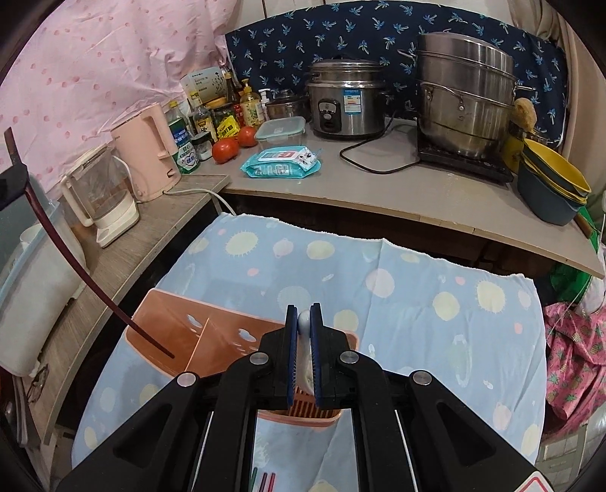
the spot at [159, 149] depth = 48.4 cm.
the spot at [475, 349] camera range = 23.9 cm.
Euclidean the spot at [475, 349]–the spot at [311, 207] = 41.4 cm.
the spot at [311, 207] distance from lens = 50.4 cm.
